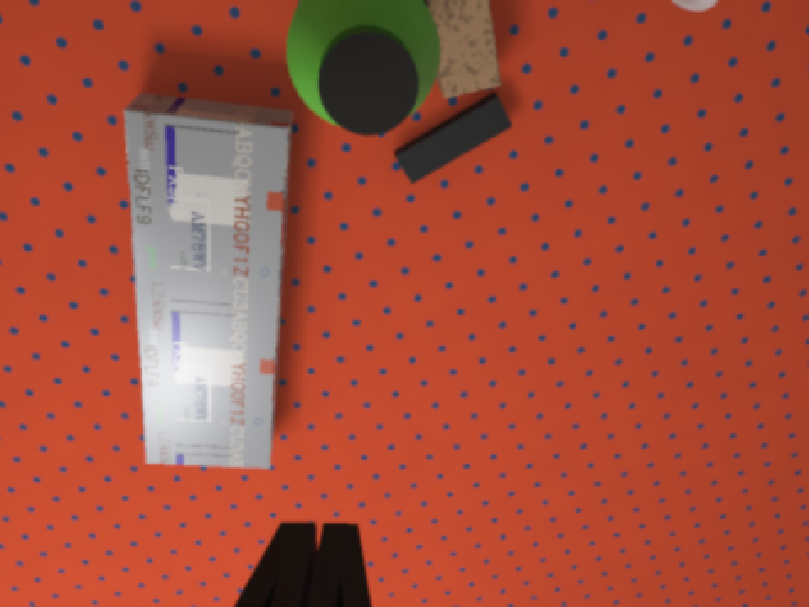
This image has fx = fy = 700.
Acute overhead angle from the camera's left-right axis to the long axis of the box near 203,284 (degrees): 82 deg
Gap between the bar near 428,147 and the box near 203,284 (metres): 0.05 m
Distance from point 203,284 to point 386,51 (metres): 0.20 m
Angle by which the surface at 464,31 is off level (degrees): 0 deg
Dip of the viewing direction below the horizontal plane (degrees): 59 deg
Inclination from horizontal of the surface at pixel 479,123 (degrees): 0 deg
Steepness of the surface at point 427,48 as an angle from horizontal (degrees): 65 deg
